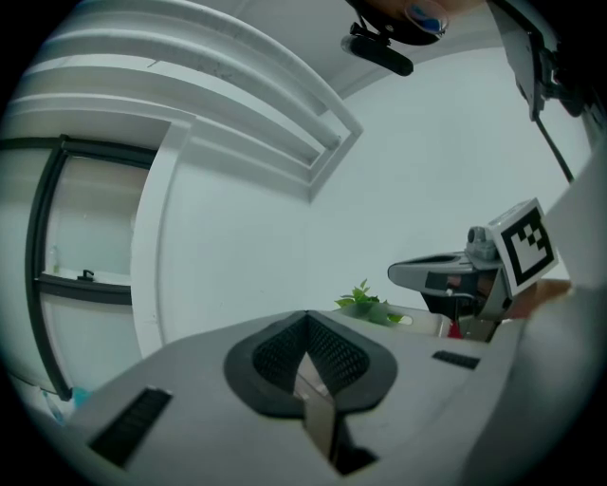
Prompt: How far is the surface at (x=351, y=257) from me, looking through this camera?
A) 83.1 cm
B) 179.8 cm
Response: A) 83.1 cm

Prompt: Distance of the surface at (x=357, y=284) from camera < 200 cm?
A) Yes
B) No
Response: A) Yes

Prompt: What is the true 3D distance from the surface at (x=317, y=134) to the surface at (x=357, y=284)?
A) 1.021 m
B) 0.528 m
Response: A) 1.021 m

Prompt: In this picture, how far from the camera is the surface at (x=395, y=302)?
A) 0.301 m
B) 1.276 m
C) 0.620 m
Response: C) 0.620 m

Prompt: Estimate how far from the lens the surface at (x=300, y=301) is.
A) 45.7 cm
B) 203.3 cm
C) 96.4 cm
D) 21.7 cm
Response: C) 96.4 cm

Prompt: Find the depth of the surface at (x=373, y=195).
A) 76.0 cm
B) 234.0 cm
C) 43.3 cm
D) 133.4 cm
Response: A) 76.0 cm

